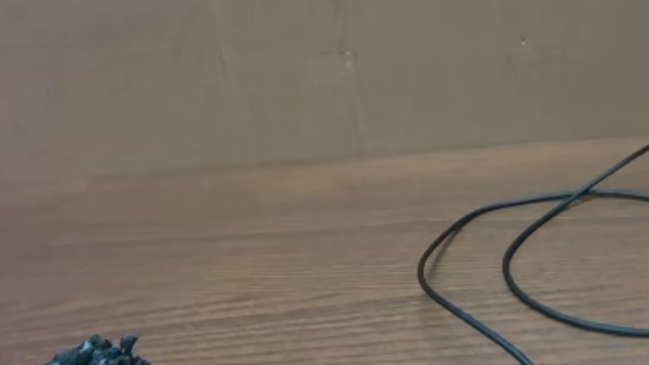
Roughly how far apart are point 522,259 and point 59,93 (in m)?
0.612

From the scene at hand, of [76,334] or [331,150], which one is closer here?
[76,334]

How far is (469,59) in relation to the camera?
22.75 inches

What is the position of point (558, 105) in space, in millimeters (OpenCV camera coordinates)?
(252, -82, 569)

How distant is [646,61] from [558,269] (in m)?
0.277

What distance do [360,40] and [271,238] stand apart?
23.4 cm

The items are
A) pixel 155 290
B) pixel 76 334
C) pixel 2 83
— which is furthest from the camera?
pixel 2 83

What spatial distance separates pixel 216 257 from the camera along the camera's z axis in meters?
0.533

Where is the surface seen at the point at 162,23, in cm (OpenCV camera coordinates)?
(-18.2, -18.3, 66.7)

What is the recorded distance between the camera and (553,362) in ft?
1.043

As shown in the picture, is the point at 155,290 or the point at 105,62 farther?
the point at 105,62

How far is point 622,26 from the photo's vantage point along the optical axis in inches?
20.34

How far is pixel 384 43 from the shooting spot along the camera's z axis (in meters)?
0.599

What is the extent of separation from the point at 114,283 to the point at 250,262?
12.6cm

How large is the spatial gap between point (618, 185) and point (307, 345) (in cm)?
30.8

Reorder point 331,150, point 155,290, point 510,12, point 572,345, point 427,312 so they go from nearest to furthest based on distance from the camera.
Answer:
1. point 572,345
2. point 427,312
3. point 155,290
4. point 510,12
5. point 331,150

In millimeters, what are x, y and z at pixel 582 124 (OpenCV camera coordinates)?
(279, -62, 569)

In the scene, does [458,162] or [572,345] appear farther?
[458,162]

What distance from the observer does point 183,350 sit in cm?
42.1

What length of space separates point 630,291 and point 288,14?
443 millimetres

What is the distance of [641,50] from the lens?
1.706 ft

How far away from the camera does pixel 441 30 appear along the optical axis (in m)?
0.574

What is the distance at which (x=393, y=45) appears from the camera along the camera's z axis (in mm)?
597
